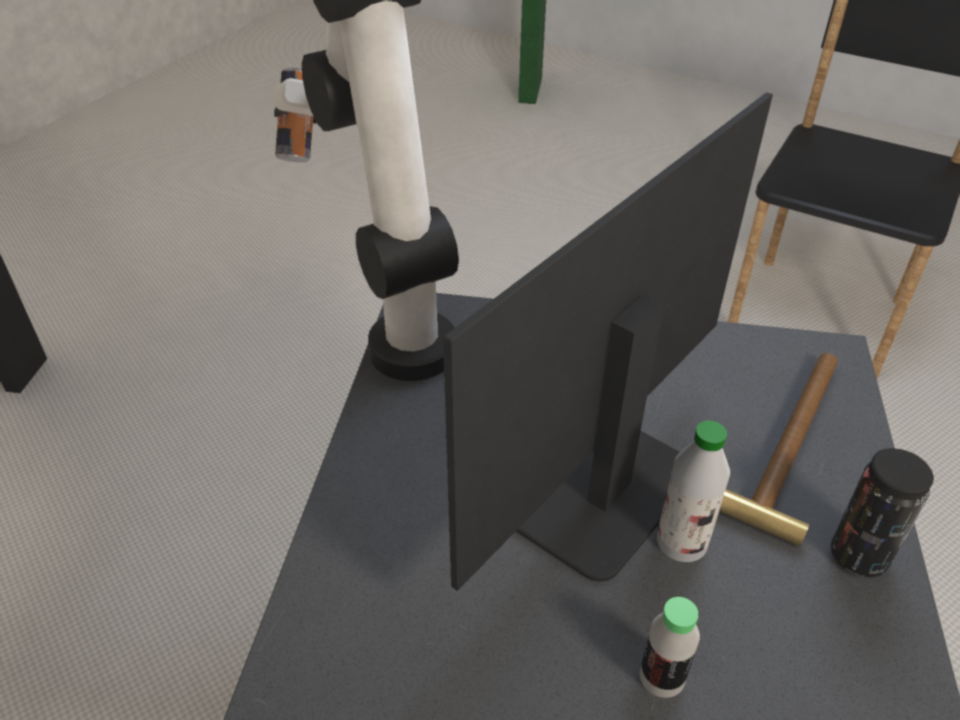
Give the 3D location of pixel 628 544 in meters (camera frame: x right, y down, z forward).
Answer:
(0.165, 0.205, 0.963)

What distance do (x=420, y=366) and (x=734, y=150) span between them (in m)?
0.483

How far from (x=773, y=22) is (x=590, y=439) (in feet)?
9.735

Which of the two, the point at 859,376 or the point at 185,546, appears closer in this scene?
the point at 859,376

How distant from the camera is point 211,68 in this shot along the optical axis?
3.684m

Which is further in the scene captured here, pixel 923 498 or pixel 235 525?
pixel 235 525

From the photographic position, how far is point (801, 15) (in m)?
3.282

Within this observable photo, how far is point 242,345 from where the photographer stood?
2371 mm

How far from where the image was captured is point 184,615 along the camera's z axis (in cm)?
175.8

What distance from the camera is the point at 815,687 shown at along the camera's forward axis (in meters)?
0.851

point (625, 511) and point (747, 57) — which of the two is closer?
point (625, 511)

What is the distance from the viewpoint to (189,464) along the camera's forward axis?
205.5 cm

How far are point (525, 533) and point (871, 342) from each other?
1766mm

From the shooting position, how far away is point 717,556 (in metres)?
0.964

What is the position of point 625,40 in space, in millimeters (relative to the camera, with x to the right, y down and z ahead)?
(620, -1361, 3693)

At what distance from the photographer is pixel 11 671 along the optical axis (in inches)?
65.66

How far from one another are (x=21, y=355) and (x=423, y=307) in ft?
5.079
